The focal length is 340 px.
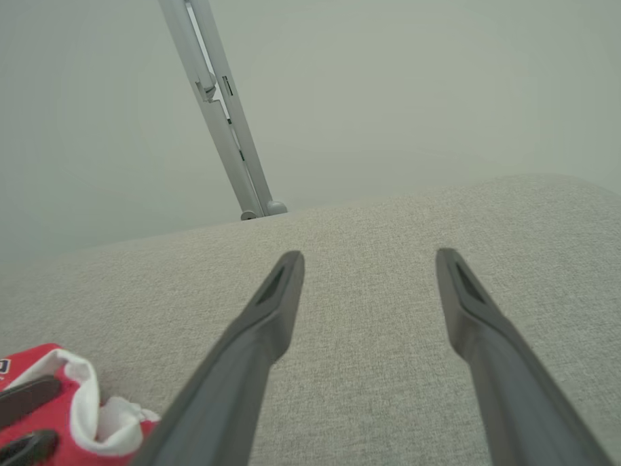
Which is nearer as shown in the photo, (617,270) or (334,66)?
(617,270)

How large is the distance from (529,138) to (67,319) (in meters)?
0.781

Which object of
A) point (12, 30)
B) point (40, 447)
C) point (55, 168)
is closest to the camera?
point (40, 447)

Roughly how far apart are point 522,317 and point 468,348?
159 mm

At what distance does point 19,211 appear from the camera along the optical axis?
0.784m

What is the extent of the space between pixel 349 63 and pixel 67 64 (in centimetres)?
49.0

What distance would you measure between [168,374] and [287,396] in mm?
87

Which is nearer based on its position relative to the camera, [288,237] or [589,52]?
[288,237]

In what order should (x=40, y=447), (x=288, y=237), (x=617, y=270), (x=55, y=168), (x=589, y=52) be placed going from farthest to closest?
1. (x=55, y=168)
2. (x=589, y=52)
3. (x=288, y=237)
4. (x=617, y=270)
5. (x=40, y=447)

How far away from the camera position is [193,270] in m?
0.337

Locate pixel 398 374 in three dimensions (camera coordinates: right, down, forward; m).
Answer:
(0.051, 0.083, 0.189)

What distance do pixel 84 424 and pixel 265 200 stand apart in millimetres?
636

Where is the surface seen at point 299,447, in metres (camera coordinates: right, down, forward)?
(-0.005, 0.110, 0.171)

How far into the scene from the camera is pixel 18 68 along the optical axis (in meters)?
0.632

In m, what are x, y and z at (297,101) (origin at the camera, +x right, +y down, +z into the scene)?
(-0.023, -0.248, 0.641)

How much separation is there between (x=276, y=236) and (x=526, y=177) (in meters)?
0.315

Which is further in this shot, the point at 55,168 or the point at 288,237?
the point at 55,168

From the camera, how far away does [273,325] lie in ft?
0.279

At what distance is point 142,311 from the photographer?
29.8cm

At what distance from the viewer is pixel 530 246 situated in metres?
0.255

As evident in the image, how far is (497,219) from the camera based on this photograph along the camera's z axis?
0.300 m

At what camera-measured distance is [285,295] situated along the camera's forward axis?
9.2 centimetres

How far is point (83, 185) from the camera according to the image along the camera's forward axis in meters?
0.743
